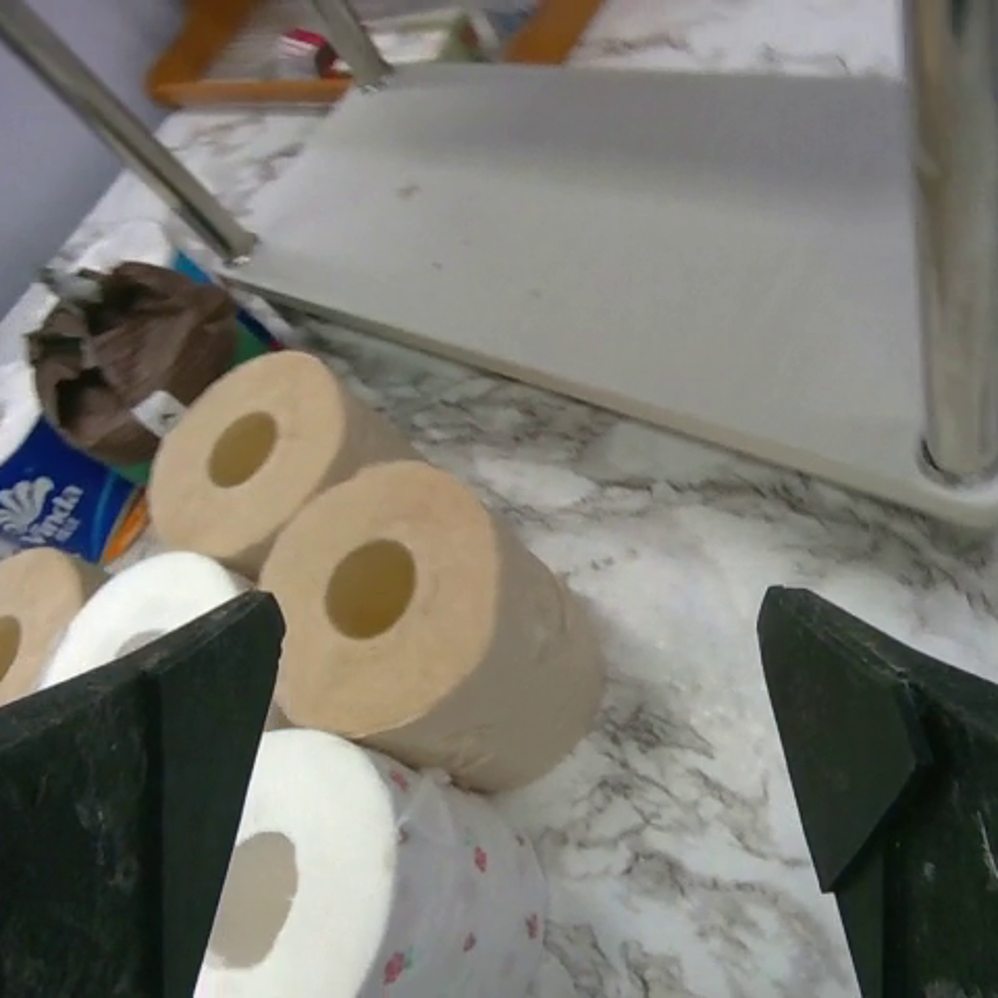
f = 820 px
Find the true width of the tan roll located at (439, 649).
0.092m
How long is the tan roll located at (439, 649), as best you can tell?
0.150m
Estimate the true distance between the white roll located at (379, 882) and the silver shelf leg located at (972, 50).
0.253m
